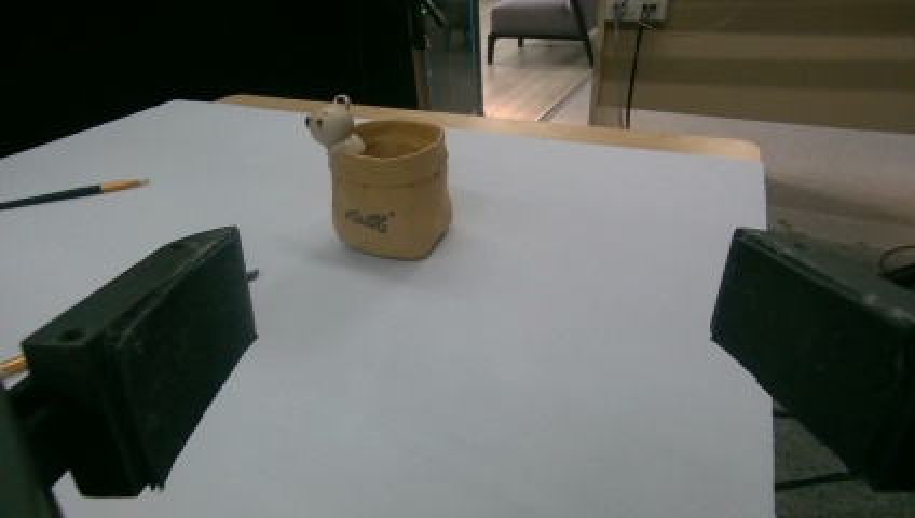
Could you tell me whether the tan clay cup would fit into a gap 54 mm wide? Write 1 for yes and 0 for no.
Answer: 0
